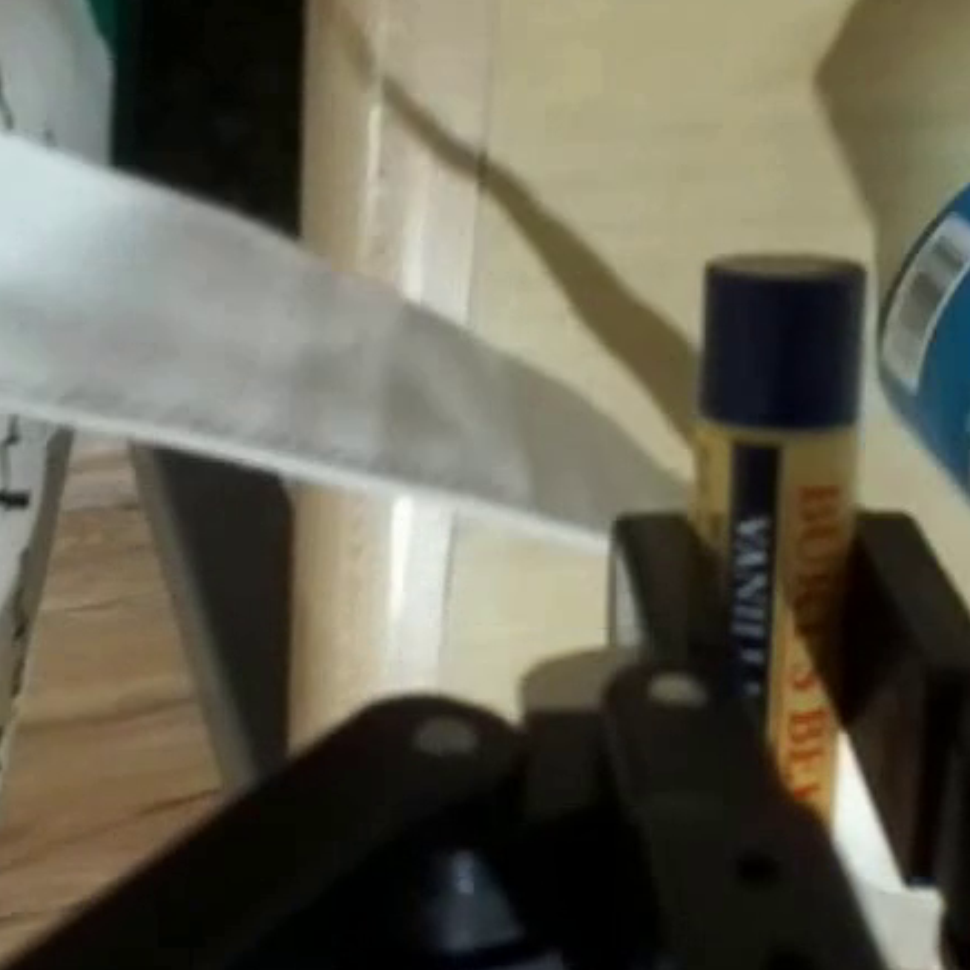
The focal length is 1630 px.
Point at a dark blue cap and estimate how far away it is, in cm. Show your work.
Pixel: (786, 303)
Edge pixels: (777, 427), (786, 256)
Size in pixels = sqrt((786 - 777)^2 + (427 - 256)^2) = 171 px
Physical size ≈ 1.6 cm
Distance = focal length * physical size / size in pixels = 1630 * 1.6 / 171 = 15.3 cm
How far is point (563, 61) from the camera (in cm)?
26.6
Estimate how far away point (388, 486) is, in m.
0.209
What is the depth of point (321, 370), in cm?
20.4
